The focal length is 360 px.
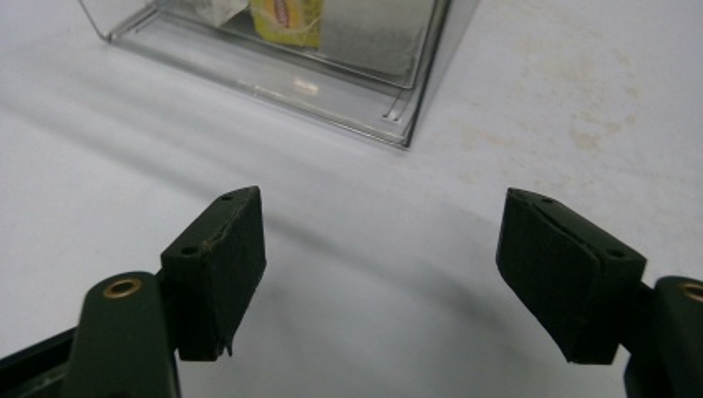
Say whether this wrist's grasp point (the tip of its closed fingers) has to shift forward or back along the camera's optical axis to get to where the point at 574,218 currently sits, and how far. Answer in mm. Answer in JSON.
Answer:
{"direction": "back", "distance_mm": 35}

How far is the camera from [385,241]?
122 mm

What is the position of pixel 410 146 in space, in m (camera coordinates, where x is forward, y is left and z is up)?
(0.146, -0.024, 0.021)

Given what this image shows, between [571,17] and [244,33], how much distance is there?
0.19 meters

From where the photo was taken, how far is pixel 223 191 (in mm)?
129

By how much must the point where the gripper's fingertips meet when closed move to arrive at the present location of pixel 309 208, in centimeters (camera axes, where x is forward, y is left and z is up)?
(1.5, 2.3, 0.3)

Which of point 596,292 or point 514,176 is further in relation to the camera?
point 514,176

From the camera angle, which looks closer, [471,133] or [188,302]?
[188,302]

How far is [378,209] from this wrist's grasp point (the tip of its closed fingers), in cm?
1.6

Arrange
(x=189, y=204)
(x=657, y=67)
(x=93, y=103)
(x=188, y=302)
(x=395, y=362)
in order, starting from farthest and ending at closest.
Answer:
1. (x=657, y=67)
2. (x=93, y=103)
3. (x=189, y=204)
4. (x=395, y=362)
5. (x=188, y=302)

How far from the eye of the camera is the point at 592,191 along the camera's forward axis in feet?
0.45

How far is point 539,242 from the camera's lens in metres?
0.08

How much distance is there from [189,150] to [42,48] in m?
0.10

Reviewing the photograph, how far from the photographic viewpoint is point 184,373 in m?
0.09

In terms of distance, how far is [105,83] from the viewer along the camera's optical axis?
0.511ft

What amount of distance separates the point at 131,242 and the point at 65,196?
0.03m

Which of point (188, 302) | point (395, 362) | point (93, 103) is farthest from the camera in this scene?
point (93, 103)

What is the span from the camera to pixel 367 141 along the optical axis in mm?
146

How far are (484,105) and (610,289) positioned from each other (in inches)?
4.51

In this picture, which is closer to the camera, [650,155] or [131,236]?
[131,236]

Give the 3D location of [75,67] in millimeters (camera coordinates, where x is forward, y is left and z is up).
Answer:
(161, 124, 59)

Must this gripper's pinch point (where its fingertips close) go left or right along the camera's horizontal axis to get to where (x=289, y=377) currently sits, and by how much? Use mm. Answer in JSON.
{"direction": "left", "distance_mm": 25}

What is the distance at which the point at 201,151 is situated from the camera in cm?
13.8

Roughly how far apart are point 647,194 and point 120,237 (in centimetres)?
19.3

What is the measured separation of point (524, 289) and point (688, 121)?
15.1cm

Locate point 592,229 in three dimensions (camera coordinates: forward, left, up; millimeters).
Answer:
(73, -49, -6)

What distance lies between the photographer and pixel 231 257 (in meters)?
0.07
